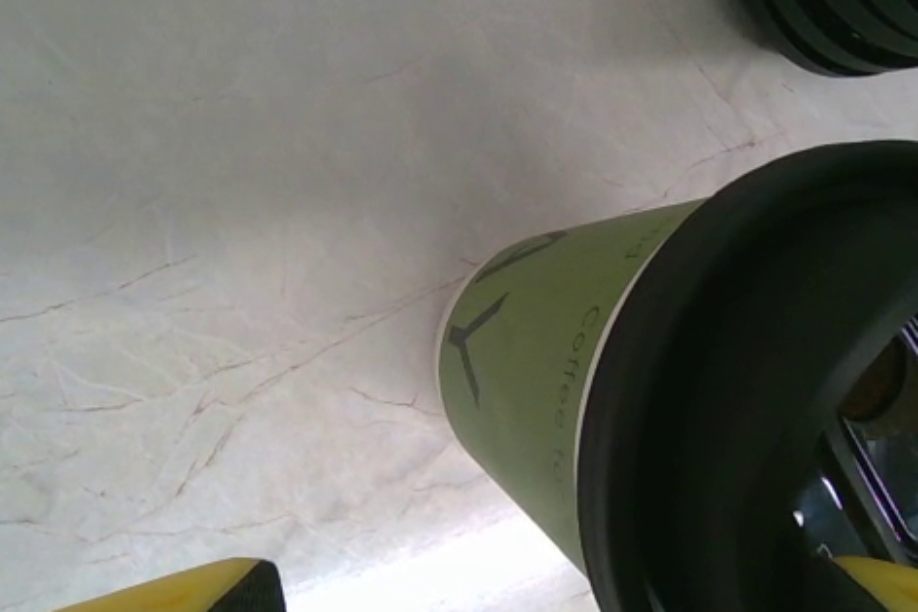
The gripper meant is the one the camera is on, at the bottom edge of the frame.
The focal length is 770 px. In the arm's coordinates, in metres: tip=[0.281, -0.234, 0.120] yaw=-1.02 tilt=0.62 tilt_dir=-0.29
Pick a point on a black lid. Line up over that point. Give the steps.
Black lid: pixel (743, 423)
Spot straight below the gripper: (337, 435)
Gap right in the image ≈ 0.017 m
Gap up in the image ≈ 0.022 m
Image right, in the arm's axes = (cos(yaw), sin(yaw)) = (cos(-1.02), sin(-1.02)) = (0.523, -0.852)
Image up, in the arm's axes = (-sin(yaw), cos(yaw)) = (0.852, 0.523)
Move = gap right × image right + gap up × image up = 0.017 × (0.523, -0.852) + 0.022 × (0.852, 0.523) = (0.028, -0.003) m
Goal = tip + move = (0.281, -0.234) + (0.028, -0.003) = (0.309, -0.237) m
Length of the move = √(0.028² + (-0.003)²) = 0.028 m
Lined up before moving (within 0.02 m)? 0.028 ≥ 0.02, so no
